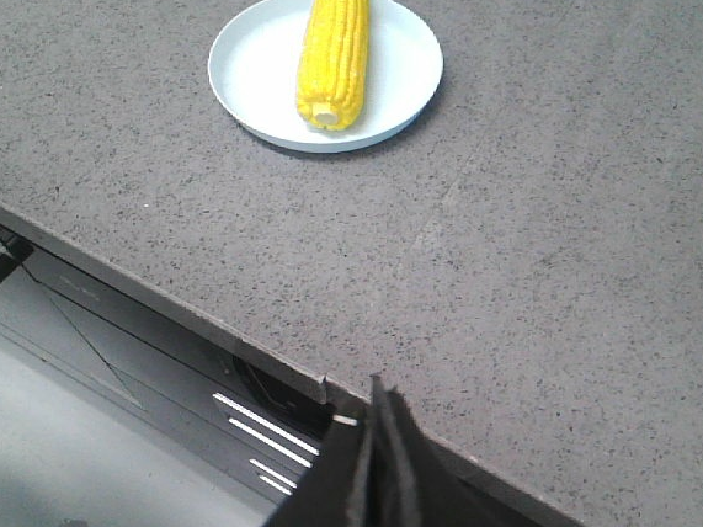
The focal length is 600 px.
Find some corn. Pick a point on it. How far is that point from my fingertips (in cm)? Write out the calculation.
Where the fingertips would meet: at (378, 443), depth ≈ 11.7 cm
Corn: at (333, 60), depth ≈ 43.8 cm
Forward = object depth − fingertip depth = 43.8 − 11.7 = 32.1 cm
Right of the fingertips ≈ -2.5 cm
Down from the fingertips ≈ -18.8 cm
Distance = √(forward² + right² + down²) = √(32.1² + (-2.5)² + (-18.8)²) = 37.3 cm
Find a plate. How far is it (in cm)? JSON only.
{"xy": [254, 68], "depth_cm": 49.7}
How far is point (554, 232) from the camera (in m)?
0.417
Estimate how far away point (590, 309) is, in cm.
38.5
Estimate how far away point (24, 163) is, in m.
0.446
